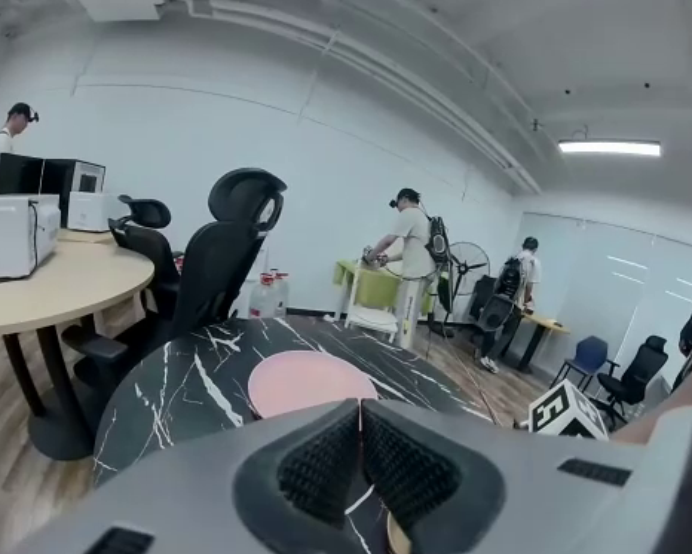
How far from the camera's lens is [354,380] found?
0.46m

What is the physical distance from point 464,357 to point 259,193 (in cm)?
279.0

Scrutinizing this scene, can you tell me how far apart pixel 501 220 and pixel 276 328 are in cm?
414.2

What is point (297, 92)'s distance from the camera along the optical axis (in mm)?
1948

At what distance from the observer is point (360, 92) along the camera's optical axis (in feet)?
7.05

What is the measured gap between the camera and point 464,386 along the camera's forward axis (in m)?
1.78

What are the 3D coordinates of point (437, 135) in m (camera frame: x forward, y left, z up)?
(2.599, -1.183, 1.889)

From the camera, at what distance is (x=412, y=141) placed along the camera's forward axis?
2494 mm

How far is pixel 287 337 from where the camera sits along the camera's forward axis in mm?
616

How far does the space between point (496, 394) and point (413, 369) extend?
6.205 ft

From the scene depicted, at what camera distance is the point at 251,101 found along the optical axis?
6.003ft

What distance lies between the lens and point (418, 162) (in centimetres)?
258.7

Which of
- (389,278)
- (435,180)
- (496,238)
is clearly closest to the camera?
(389,278)

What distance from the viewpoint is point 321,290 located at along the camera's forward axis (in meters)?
2.54

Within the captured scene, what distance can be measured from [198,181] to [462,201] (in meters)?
3.28

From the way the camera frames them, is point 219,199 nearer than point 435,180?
Yes

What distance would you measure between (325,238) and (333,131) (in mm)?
1150

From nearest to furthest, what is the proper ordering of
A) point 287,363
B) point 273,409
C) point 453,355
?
point 273,409, point 287,363, point 453,355

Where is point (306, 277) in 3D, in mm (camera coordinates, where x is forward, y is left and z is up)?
(2433, 430, 2)

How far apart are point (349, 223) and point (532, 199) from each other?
10.877 feet

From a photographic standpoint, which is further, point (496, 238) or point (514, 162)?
point (496, 238)

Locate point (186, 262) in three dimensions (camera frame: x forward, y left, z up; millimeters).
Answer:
(421, 336, 35)

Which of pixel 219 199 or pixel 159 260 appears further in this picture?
pixel 159 260
